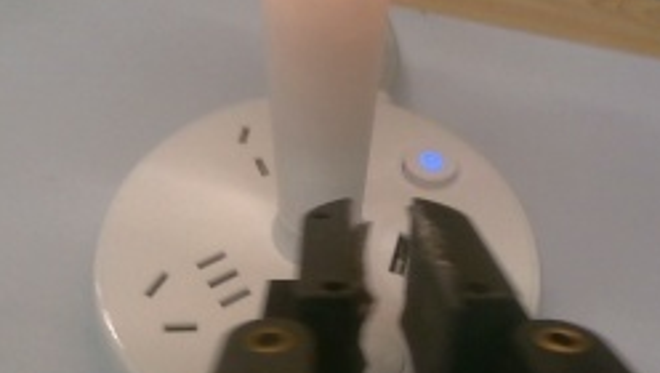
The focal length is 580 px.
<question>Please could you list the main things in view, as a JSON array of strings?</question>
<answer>["dark gripper jaws", "round white base with socket slots", "white column", "round button", "pale grey surface"]</answer>
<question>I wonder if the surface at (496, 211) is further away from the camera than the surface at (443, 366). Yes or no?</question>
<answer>Yes</answer>
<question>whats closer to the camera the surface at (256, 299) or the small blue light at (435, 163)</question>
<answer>The surface at (256, 299)</answer>
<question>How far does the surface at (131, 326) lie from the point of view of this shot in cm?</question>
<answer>Around 13.1 cm</answer>
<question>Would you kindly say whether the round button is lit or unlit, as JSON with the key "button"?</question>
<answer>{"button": "lit"}</answer>
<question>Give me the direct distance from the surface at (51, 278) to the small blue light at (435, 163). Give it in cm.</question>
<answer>Around 12.0 cm</answer>
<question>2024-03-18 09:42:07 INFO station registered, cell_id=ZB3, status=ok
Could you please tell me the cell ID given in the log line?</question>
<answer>ZB3</answer>
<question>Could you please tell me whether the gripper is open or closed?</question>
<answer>Slightly open</answer>
